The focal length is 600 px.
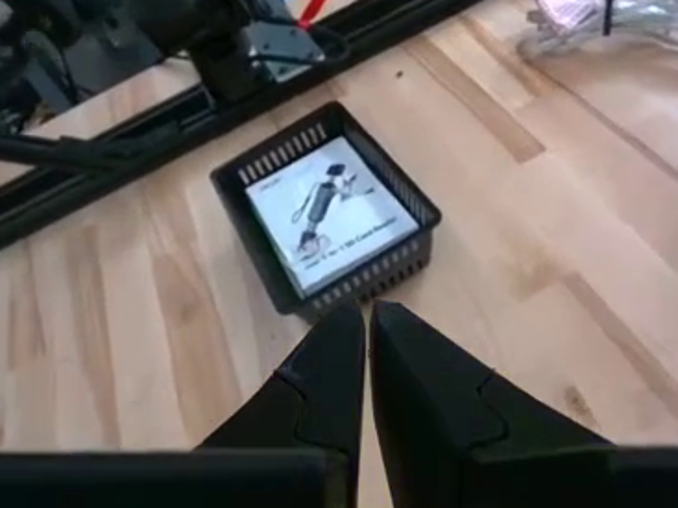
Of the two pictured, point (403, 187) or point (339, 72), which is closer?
point (403, 187)

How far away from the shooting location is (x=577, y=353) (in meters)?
0.339

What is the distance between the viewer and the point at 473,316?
37.2 centimetres

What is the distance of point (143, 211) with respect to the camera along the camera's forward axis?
534 mm

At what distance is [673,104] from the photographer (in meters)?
0.422

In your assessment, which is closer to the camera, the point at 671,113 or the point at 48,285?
the point at 671,113

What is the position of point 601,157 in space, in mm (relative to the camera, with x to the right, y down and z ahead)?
(179, -66, 414)

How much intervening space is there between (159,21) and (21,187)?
0.834 feet

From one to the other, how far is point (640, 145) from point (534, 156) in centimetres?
6.8

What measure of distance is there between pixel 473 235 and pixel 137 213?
0.300m

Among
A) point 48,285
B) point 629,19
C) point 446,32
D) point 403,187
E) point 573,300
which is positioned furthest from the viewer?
point 446,32

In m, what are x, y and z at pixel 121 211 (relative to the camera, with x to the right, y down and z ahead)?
(-0.200, -0.039, 0.543)

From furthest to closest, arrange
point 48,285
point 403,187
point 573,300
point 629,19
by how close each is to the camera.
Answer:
point 48,285, point 629,19, point 403,187, point 573,300

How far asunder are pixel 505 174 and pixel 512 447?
394 millimetres

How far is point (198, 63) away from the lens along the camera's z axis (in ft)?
1.711

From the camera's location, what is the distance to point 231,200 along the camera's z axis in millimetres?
446

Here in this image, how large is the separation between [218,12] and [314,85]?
128 mm

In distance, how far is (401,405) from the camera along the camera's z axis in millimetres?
82

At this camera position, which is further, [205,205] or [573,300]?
[205,205]

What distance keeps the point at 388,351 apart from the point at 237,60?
48.1 cm

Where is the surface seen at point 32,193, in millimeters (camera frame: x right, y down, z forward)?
(-301, -60, 576)

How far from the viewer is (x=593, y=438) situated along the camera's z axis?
6.4 cm

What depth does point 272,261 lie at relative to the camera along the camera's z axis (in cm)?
38.8
